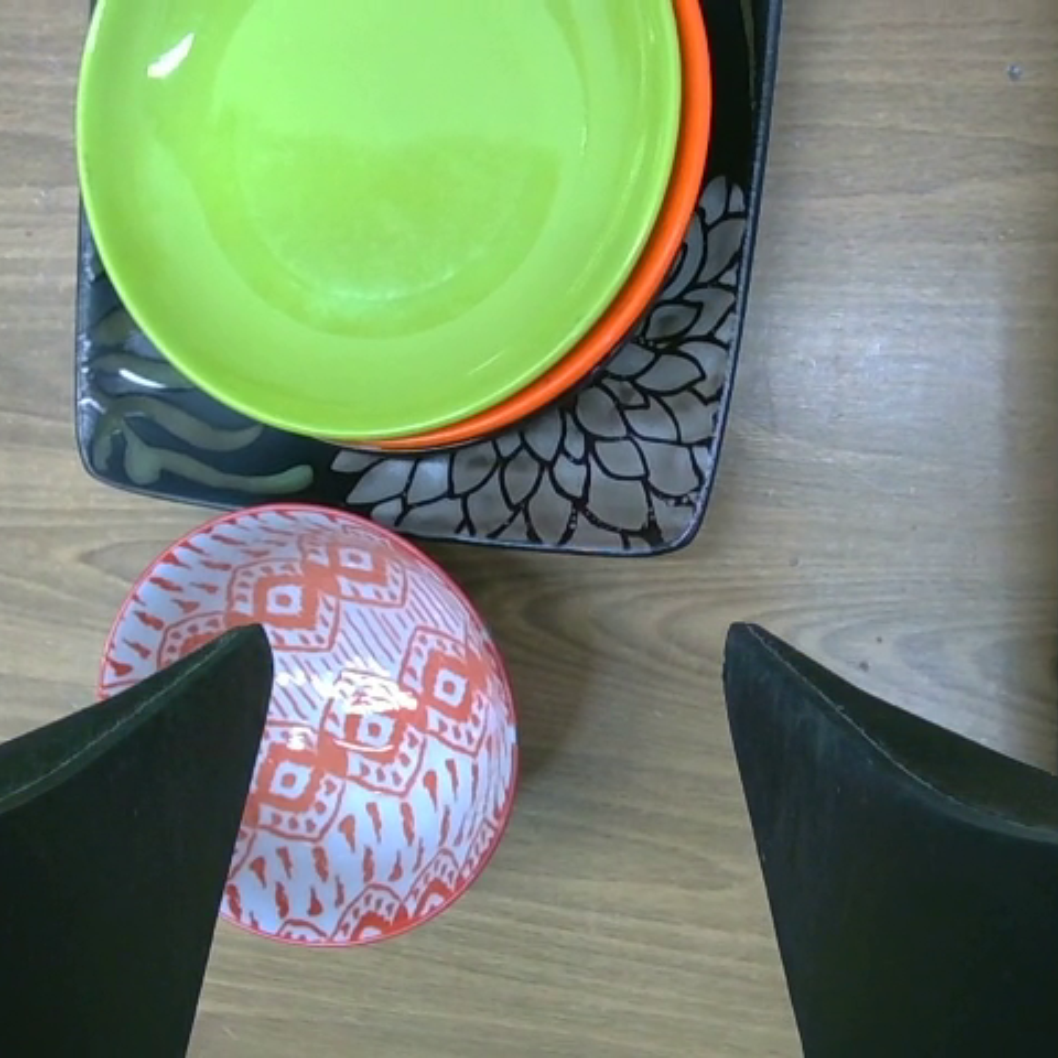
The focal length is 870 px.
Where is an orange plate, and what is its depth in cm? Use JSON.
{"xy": [695, 109], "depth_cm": 18.7}
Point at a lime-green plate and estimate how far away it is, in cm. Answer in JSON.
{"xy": [369, 210], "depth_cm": 21.6}
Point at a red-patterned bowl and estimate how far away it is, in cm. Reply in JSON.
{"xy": [386, 759], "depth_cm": 26.7}
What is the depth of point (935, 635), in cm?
24.3
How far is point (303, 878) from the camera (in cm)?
24.6
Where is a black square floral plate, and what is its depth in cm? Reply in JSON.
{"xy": [607, 472], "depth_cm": 23.8}
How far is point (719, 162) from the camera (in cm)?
21.8
